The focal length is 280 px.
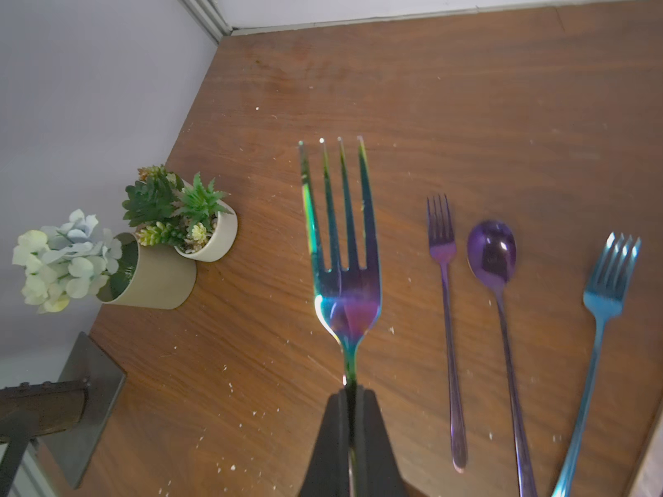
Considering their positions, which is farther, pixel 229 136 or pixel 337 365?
pixel 229 136

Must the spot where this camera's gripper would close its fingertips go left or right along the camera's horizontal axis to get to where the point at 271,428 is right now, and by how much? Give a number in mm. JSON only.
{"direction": "left", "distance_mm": 64}

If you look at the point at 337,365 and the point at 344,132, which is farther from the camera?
the point at 344,132

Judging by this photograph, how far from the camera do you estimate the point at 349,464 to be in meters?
0.066

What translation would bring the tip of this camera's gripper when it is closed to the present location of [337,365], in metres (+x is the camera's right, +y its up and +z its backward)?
(0.005, -0.058, -0.182)

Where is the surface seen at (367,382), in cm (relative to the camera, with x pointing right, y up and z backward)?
(3.4, -11.8, -26.2)

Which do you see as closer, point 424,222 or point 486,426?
point 486,426

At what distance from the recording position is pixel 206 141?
0.472 m

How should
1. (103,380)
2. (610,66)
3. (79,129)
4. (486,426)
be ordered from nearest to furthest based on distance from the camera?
(486,426)
(610,66)
(103,380)
(79,129)

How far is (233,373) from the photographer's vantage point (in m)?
0.327

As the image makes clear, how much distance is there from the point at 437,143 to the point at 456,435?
0.254 metres

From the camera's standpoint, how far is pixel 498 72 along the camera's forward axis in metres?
0.285

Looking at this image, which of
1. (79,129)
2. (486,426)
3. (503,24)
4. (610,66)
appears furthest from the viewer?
(79,129)

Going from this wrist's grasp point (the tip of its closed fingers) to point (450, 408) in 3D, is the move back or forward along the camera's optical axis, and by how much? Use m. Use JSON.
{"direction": "forward", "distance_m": 0.135}

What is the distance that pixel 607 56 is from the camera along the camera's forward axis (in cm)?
24.7

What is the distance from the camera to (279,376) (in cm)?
30.2

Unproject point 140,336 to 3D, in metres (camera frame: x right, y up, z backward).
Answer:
(-0.280, -0.120, -0.411)

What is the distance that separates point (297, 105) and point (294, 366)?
0.323 metres

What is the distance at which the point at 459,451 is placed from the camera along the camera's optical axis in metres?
0.219

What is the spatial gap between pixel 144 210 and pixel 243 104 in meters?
0.221

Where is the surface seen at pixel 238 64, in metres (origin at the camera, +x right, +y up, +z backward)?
(-0.162, 0.299, -0.488)

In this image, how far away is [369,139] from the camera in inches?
13.02

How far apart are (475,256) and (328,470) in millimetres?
221

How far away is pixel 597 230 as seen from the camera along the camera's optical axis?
21.8 centimetres

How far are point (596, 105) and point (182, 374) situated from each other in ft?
1.690

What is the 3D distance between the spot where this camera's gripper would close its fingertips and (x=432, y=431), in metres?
0.184

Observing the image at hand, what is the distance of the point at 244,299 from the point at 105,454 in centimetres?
28.2
